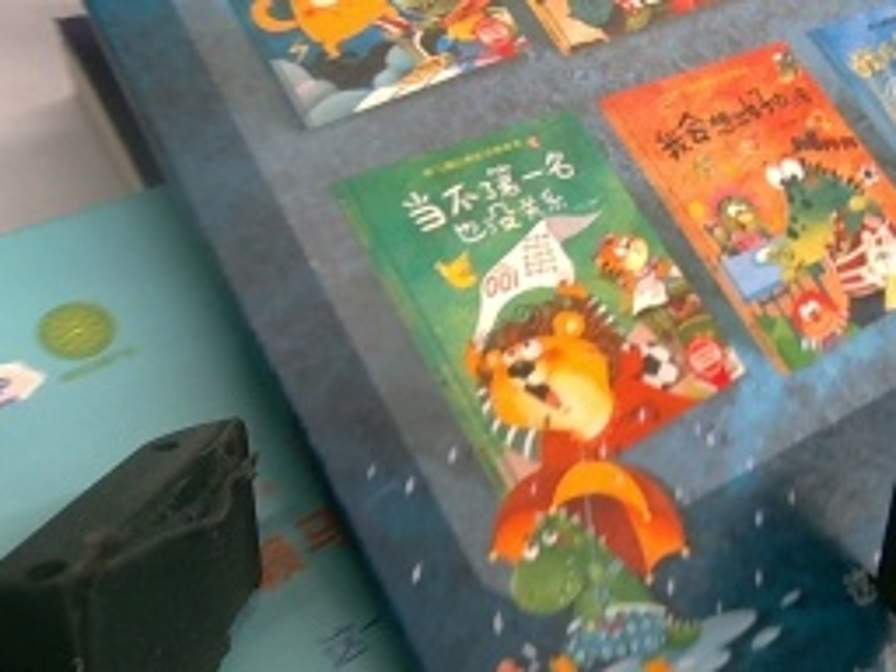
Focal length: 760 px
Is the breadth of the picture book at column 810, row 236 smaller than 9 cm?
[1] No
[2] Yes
[2]
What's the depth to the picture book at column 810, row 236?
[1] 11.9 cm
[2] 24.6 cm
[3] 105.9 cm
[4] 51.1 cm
[1]
